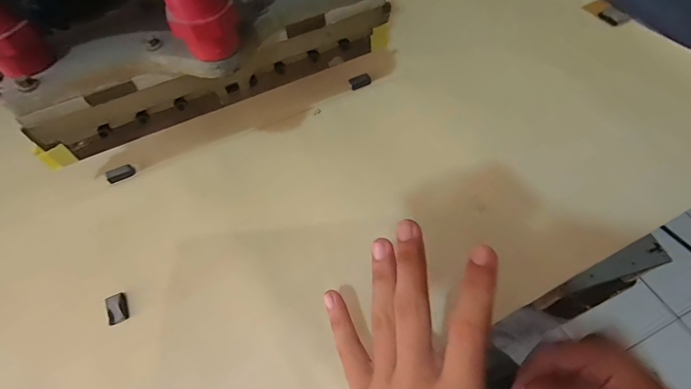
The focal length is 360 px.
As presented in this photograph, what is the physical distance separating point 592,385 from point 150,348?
1.036 ft

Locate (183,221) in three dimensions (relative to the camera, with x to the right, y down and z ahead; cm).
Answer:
(-14.5, 2.5, 32.1)

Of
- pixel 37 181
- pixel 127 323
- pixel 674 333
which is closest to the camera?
pixel 127 323

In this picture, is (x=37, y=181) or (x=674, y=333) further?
(x=674, y=333)

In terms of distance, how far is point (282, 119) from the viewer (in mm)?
373

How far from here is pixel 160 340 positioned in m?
0.265

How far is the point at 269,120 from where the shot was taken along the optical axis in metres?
0.371

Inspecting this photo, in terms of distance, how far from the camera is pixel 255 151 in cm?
35.2

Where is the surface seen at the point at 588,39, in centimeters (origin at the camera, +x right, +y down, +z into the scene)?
(27.9, -17.8, 41.2)

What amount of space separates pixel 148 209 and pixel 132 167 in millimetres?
54

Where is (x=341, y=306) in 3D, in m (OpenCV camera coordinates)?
(-0.002, 0.071, 0.228)

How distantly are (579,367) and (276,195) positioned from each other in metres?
0.269

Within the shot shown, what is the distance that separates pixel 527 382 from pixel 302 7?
32.3cm

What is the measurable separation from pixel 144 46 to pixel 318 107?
0.584ft

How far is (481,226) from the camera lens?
299 mm

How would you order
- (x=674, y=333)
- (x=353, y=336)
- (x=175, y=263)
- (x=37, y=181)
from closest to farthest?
(x=353, y=336) < (x=175, y=263) < (x=37, y=181) < (x=674, y=333)

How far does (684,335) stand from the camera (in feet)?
3.448

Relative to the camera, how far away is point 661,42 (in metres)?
0.386

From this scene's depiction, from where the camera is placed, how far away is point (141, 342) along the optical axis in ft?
0.866

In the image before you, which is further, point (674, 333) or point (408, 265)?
point (674, 333)

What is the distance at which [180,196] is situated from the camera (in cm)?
33.3

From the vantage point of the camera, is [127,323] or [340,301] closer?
[340,301]

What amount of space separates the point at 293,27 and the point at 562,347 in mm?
308
